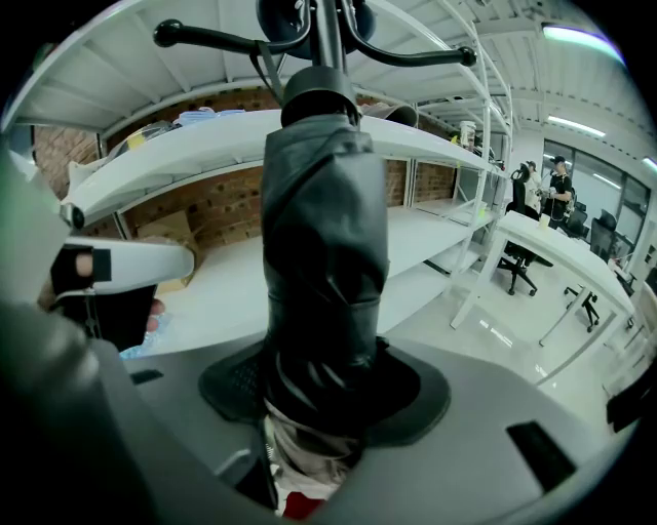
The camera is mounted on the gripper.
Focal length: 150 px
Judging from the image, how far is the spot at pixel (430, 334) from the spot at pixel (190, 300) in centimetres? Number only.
126.8

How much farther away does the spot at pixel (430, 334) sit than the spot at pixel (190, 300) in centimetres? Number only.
41.3

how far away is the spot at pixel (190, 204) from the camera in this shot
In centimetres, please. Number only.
65.0

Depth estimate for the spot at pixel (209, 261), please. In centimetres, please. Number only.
64.7

